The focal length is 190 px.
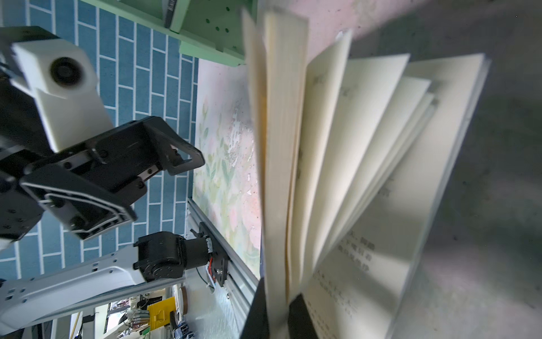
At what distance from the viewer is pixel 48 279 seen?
312 millimetres

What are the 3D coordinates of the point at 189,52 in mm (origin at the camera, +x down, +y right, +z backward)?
(-192, -141, -314)

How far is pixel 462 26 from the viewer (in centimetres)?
11.3

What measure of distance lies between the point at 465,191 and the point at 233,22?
0.35 m

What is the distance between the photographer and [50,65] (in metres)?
0.13

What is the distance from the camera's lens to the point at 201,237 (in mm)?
471

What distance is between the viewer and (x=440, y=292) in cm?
12.0

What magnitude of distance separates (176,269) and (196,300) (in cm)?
29.5

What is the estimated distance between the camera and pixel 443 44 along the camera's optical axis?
0.12 metres

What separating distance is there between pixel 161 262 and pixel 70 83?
31.7cm

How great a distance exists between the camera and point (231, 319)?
0.38m

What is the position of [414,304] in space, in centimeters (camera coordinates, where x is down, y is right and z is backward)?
(8.2, 9.6, -13.2)

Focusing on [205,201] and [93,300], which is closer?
[93,300]

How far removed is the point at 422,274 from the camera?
0.13 meters

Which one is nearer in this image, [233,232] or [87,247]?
[233,232]

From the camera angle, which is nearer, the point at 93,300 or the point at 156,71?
the point at 93,300

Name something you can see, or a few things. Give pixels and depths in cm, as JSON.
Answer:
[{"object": "shelf", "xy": [210, 28], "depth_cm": 28.0}]

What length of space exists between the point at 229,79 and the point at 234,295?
411 millimetres
